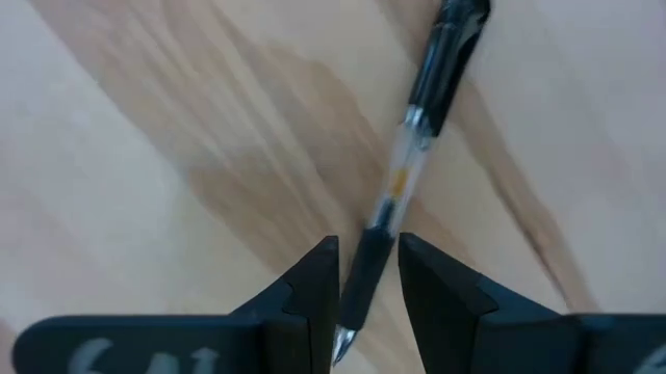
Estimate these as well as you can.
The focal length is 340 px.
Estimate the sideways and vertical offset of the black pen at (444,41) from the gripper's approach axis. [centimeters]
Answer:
2.5 centimeters to the right, then 6.4 centimeters up
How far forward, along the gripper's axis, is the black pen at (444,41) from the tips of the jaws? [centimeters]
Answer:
approximately 2.2 centimeters
